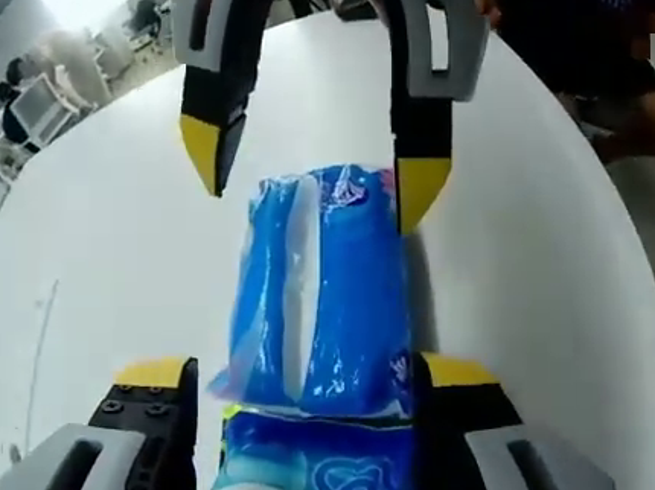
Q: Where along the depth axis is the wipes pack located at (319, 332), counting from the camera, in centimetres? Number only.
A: 12.6
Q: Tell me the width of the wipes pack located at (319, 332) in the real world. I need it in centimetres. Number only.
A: 7.9
